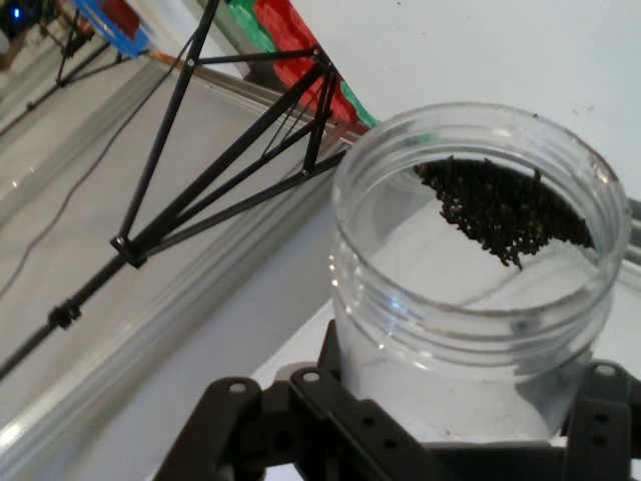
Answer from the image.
Query: How far into the scene is the point at (334, 134), counting from the camera?
Result: About 47.5 inches
Query: Compute the depth difference, the point at (17, 176) minus the point at (126, 402).
Result: About 71.4 inches
Query: Find the distance between the point at (36, 285) and the camera.
Result: About 75.7 inches
Query: Straight-line distance, the point at (334, 134) to the point at (216, 340)?
Result: About 18.1 inches
Query: Tell me how far into the scene the point at (219, 366) sits, measured from the camera.
Result: About 41.2 inches
Query: how far is the point at (126, 402) from the point at (17, 176) in real life
Result: About 86.9 inches
